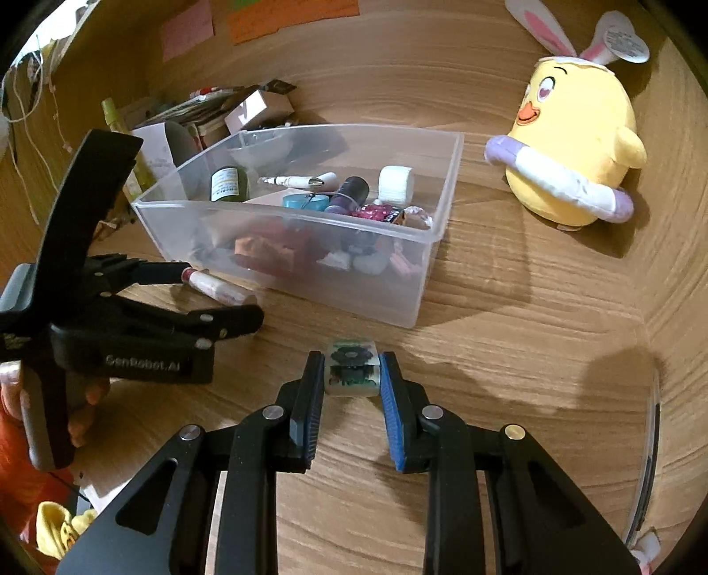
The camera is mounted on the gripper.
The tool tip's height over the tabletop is 1.8 centimetres.
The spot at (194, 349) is 5.0 centimetres above the tabletop.
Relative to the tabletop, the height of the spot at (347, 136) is 6.4 centimetres.
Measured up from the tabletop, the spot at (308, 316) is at 0.0 centimetres.
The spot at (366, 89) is 9.7 centimetres above the tabletop.
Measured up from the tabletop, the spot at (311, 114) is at 6.4 centimetres.
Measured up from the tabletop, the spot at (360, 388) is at 2.0 centimetres.
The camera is 13.9 centimetres above the tabletop.
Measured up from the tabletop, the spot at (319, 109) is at 7.2 centimetres.
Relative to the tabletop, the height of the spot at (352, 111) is 6.4 centimetres.
